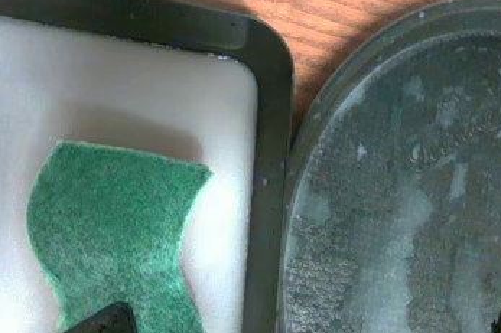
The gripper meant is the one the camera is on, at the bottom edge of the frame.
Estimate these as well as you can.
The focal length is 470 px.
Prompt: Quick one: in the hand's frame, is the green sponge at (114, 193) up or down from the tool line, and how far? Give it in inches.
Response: 0.8 in down

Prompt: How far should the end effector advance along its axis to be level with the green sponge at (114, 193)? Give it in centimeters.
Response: 9.2 cm

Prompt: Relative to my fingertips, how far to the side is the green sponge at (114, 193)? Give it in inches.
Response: 3.1 in left

